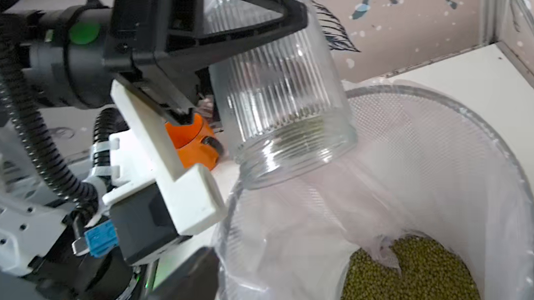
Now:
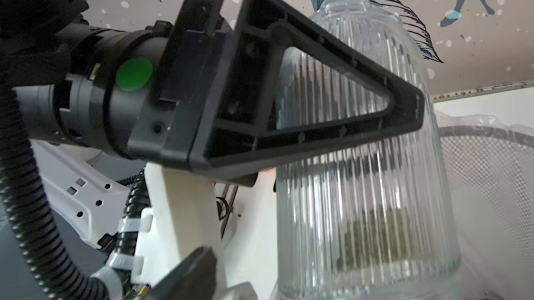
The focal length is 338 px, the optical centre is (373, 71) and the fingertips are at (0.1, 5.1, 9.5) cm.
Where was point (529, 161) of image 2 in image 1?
[410, 105]
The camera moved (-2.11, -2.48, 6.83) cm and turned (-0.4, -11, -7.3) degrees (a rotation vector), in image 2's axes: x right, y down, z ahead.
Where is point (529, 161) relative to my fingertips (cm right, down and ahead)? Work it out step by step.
Match in image 1: (410, 105)
Lens distortion: small
Without the rotation = (410, 105) rotated by (0.4, 11, 7.3) degrees = (473, 113)
Parallax in x = 473 − 529 = -56 px
Pixels from centre = 473 − 373 = 100 px
Depth = (focal length × move right − pixels from centre × move ahead) ÷ parallax = (338 × (-2.11) − 100 × 6.83) ÷ (-56) = (-713.18 − 683) ÷ (-56) = -1396.18 ÷ (-56) = 24.9 cm
Right of the camera ≈ 11.5 cm
Down from the camera ≈ 6.2 cm
From the fingertips = (right, down, depth) − fingertips = (11.5, 6.2, 24.9) − (0.1, 5.1, 9.5) = (11.4, 1.1, 15.4) cm
If I closed now, would that point be between the fingertips? no
